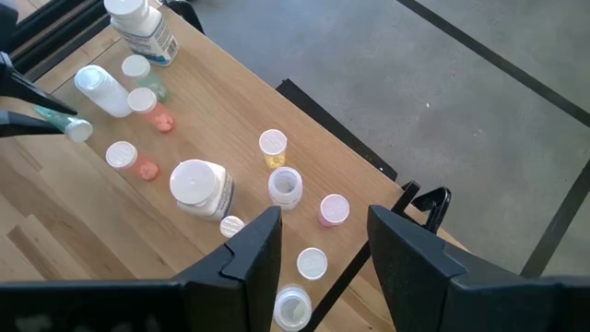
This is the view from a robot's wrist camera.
To shift a zoomed-in viewing window from the bottle seen at [201, 183] over to the white cap seen at [312, 259], would the window move right or left?
Answer:
right
Coming at the white cap seen at [312, 259] from the side opposite the bottle seen at [201, 183]: is that the right or left in the camera image?
Answer:
right
